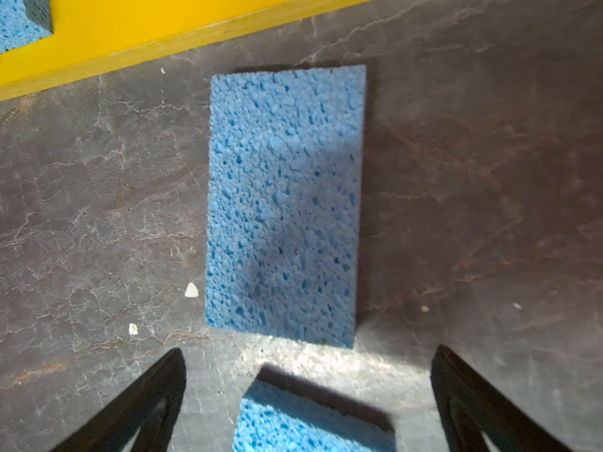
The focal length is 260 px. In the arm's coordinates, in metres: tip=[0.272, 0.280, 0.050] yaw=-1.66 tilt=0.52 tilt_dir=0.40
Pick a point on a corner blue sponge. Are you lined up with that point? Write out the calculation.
Corner blue sponge: pixel (285, 145)
Spot straight below the gripper: (315, 335)
Error right in the picture ~ -0.013 m
Error up in the picture ~ 0.083 m
Picture right, in the arm's axes = (cos(yaw), sin(yaw)) = (cos(-1.66), sin(-1.66)) = (-0.089, -0.996)
Picture up, in the arm's axes = (-sin(yaw), cos(yaw)) = (0.996, -0.089)
Move = error right * picture right + error up * picture up = -0.013 * (-0.089, -0.996) + 0.083 * (0.996, -0.089) = (0.084, 0.006) m
Target = tip + move = (0.272, 0.280) + (0.084, 0.006) = (0.356, 0.286) m
Length of the move = sqrt(0.084**2 + 0.006**2) = 0.084 m
Lined up (within 0.02 m)? 0.084 >= 0.02, so no
